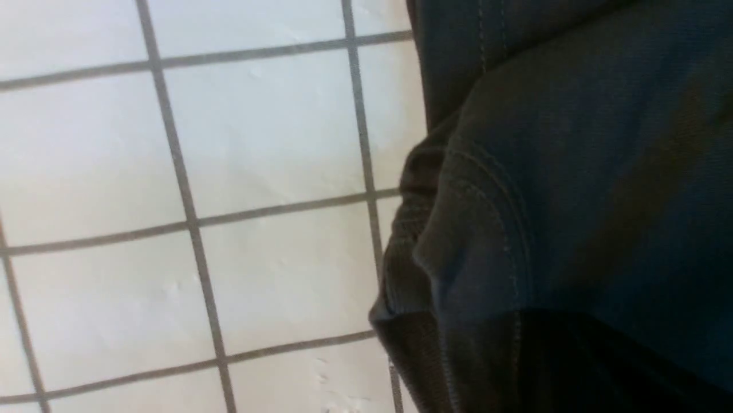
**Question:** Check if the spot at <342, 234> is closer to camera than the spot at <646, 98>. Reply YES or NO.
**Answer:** NO.

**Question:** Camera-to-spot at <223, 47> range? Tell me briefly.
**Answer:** Around 12.4cm.

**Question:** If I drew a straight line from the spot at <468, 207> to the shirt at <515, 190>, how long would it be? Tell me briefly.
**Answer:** Just about 1.0cm.

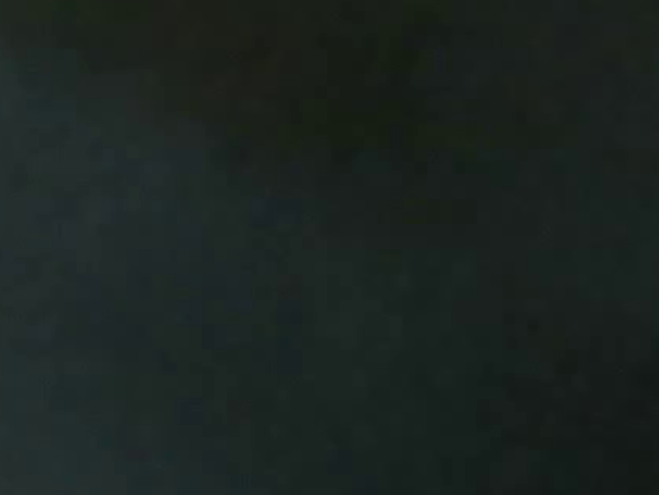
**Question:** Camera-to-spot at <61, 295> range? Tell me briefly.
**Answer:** Around 12.1cm.

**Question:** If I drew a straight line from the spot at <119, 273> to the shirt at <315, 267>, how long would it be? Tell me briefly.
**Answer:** Just about 1.7cm.

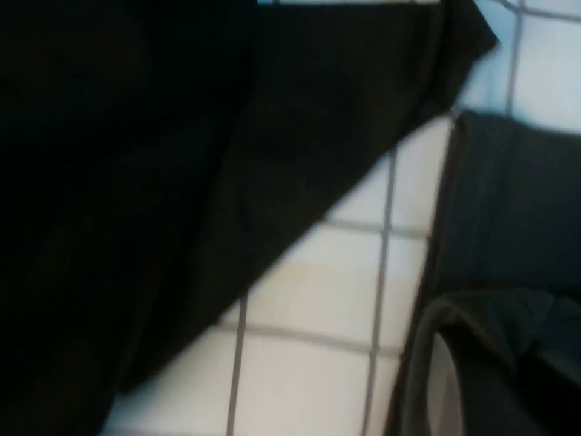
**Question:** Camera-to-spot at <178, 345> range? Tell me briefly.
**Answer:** Around 18.3cm.

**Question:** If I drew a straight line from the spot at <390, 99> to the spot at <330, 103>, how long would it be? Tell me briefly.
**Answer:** Just about 2.1cm.

